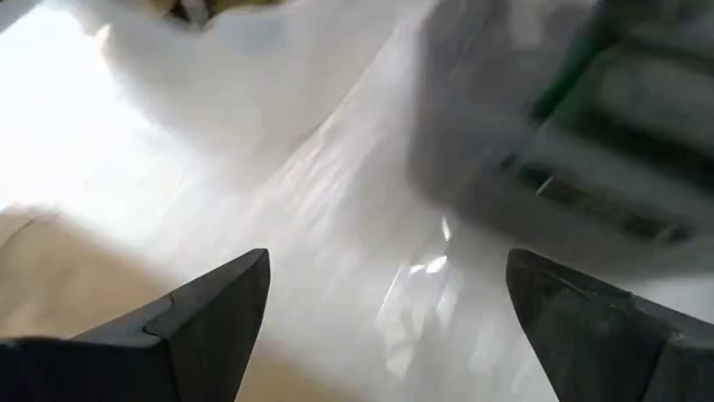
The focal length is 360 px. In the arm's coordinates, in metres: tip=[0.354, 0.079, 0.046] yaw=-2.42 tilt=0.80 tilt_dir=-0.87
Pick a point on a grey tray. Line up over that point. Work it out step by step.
Grey tray: at (558, 123)
Going straight down, the gripper lands at: (381, 301)
Offset right in the image ≈ 0.061 m
Offset up in the image ≈ 0.051 m
Image right, in the arm's axes = (cos(yaw), sin(yaw)) = (cos(-2.42), sin(-2.42)) = (-0.751, -0.661)
Image up, in the arm's axes = (-sin(yaw), cos(yaw)) = (0.661, -0.751)
Move = offset right · image right + offset up · image up = 0.061 · (-0.751, -0.661) + 0.051 · (0.661, -0.751) = (-0.012, -0.079) m
New position = tip + move = (0.354, 0.079) + (-0.012, -0.079) = (0.342, 0.000) m
Distance to move = √((-0.012)² + (-0.079)²) = 0.080 m
Lined up to begin with (within 0.02 m)? 0.080 ≥ 0.02, so no
